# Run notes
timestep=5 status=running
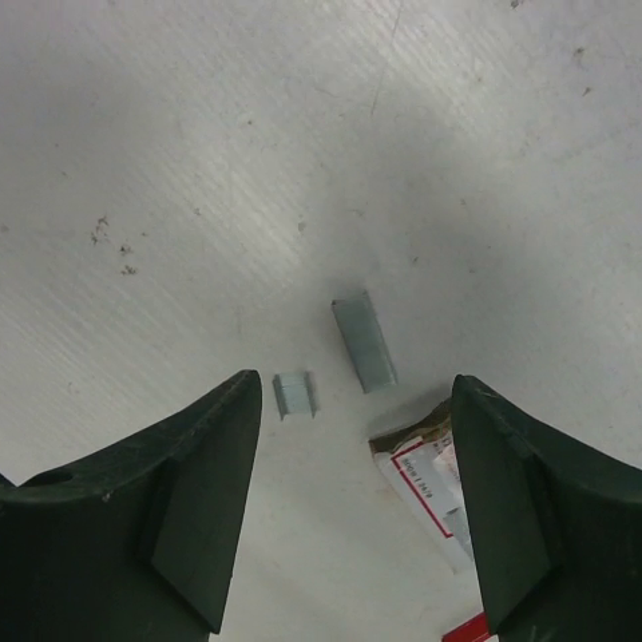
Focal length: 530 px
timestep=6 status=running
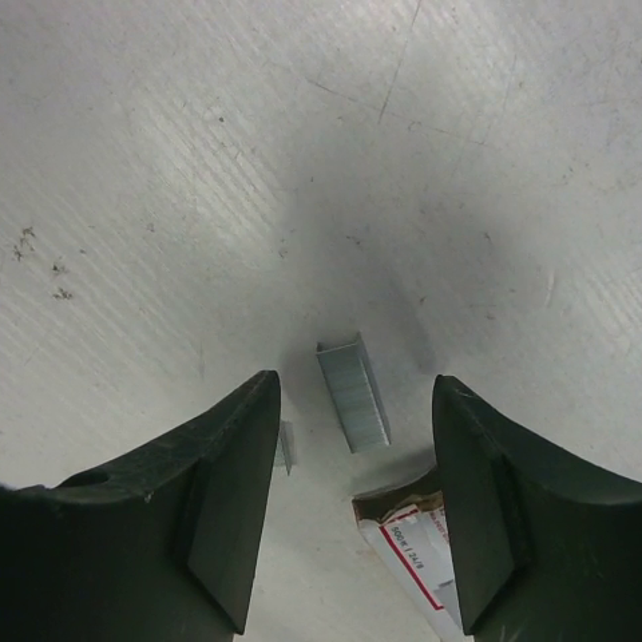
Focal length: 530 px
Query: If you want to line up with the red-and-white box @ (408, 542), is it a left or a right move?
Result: My answer: right.
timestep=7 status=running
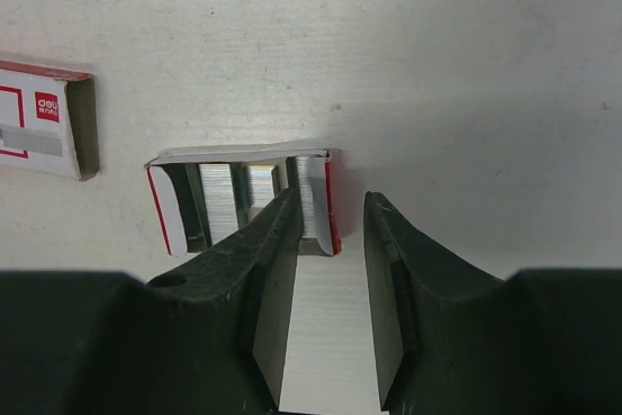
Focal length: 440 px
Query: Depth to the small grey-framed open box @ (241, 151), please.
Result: 16.2 centimeters or so.
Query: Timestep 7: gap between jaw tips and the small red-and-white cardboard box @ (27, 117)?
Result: I estimate 11.2 centimeters.
